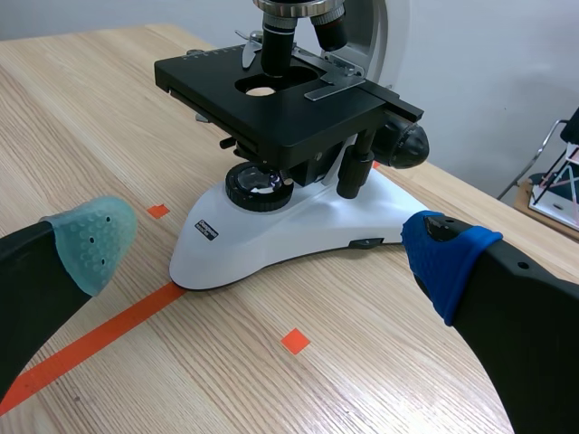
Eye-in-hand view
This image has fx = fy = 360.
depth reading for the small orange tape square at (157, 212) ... 41 cm.
